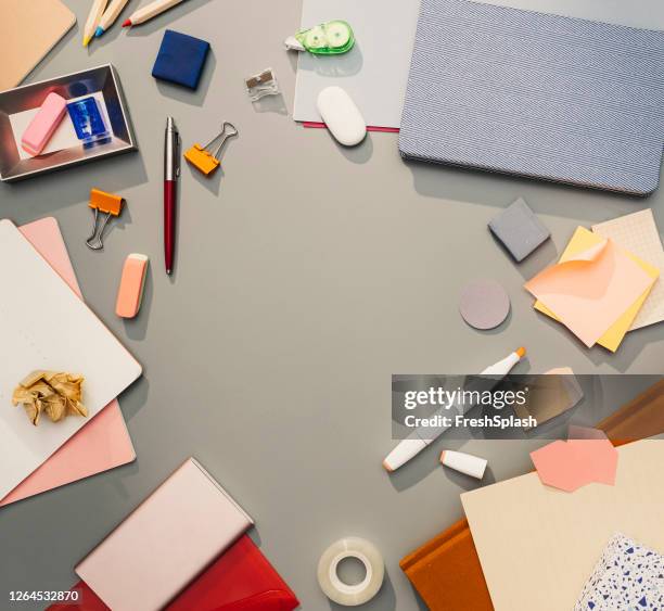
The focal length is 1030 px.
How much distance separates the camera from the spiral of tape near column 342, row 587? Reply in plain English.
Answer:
Estimated at 83.8 centimetres.
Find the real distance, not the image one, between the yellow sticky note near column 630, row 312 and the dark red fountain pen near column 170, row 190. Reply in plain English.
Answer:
I'd say 39.5 centimetres.
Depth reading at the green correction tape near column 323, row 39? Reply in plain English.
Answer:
The depth is 85.6 centimetres.
